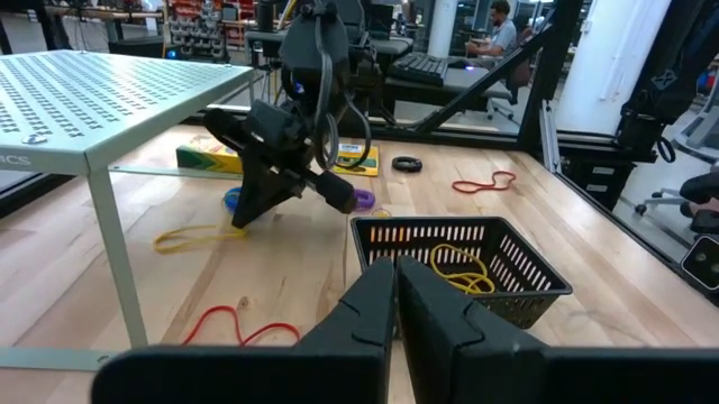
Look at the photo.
How far forward, along the gripper's axis, is the purple coil from the tips of the jaws?

37.7 centimetres

If the jaws kept going straight ahead, would they pass within 4.5 centimetres of the basket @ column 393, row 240?

No

Determine the left-right offset of the purple coil from the fingertips.

0.8 centimetres to the left

The basket: how far in front of the fingers, along the direction the hand points?

22.2 centimetres

